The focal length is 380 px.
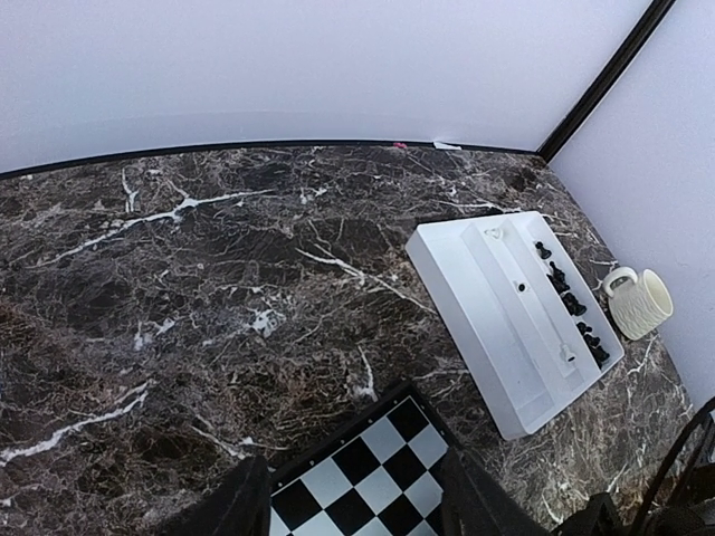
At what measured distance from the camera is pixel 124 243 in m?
0.343

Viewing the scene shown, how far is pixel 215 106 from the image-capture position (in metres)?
0.436

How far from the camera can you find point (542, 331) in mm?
466

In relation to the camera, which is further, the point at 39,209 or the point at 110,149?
the point at 110,149

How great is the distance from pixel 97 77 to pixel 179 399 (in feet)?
1.151

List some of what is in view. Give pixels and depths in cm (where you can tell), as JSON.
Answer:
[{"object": "cream ribbed mug", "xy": [639, 303], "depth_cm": 49.3}, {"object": "white tray", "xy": [492, 336]}]

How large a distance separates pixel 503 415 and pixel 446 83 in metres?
0.488

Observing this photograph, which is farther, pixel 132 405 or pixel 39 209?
pixel 39 209

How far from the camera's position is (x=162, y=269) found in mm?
343

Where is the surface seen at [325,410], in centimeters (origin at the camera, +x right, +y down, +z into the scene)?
(-2.0, 12.4, 32.3)

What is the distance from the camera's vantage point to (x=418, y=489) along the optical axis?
0.289m

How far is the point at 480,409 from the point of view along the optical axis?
0.372m

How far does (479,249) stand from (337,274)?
0.201m

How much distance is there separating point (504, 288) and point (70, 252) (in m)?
0.497

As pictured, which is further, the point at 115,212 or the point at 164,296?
the point at 115,212

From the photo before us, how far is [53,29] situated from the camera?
0.252 metres

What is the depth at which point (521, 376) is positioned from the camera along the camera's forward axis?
407 mm

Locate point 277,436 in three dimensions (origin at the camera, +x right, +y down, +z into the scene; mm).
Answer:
(-59, 139, 296)
